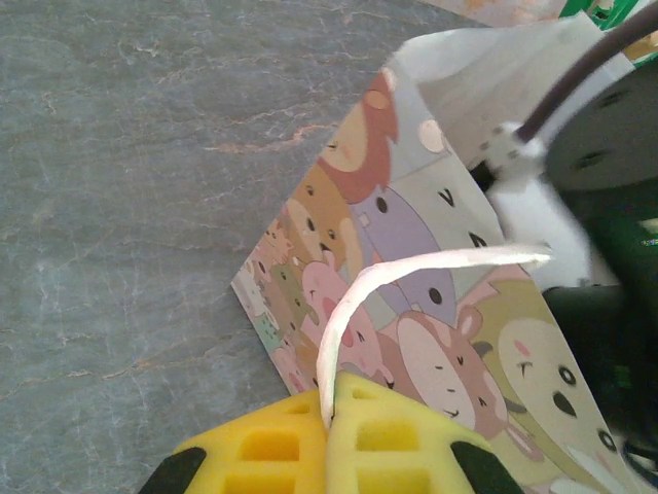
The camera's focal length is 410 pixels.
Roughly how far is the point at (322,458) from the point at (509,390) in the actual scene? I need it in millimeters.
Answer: 91
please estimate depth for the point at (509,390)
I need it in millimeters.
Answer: 131
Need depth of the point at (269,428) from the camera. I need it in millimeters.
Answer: 72
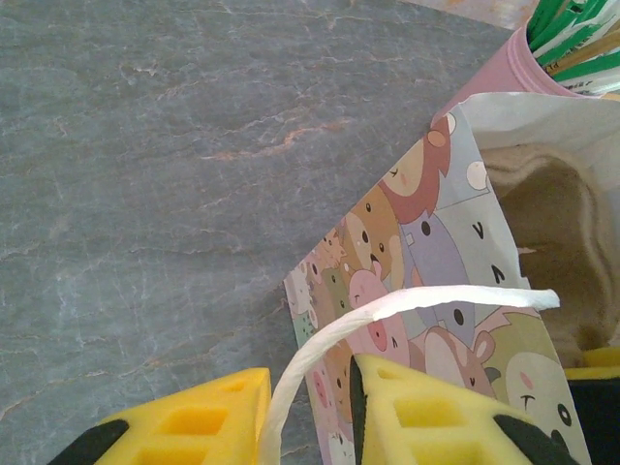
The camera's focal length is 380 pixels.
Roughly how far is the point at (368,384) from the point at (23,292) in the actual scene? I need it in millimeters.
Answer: 336
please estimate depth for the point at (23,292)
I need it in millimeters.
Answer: 307
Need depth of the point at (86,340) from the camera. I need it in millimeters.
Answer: 308
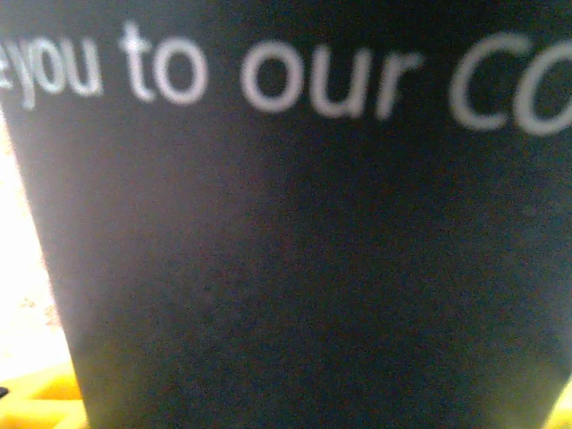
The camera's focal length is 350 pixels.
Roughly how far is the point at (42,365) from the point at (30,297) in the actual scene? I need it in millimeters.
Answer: 109
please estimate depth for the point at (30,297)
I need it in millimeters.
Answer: 529
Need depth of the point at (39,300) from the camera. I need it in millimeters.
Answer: 538
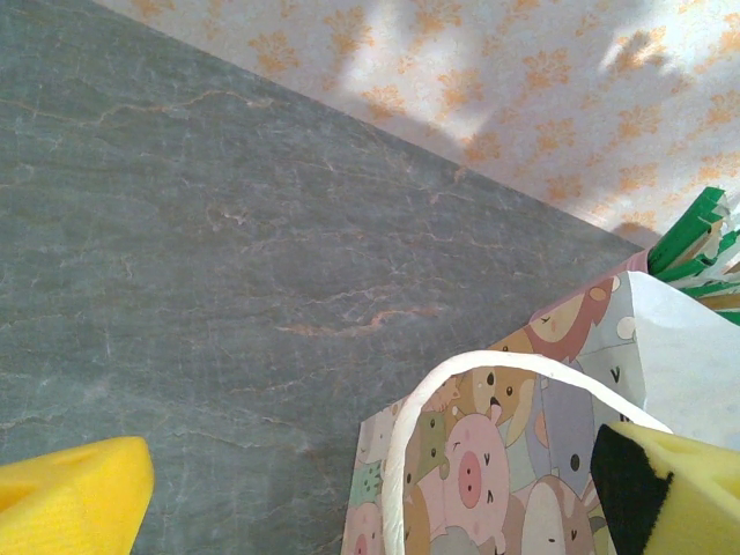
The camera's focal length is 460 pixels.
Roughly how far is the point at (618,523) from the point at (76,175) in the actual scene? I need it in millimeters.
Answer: 447
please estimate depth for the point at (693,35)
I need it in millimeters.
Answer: 462
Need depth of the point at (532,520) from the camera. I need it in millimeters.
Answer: 181
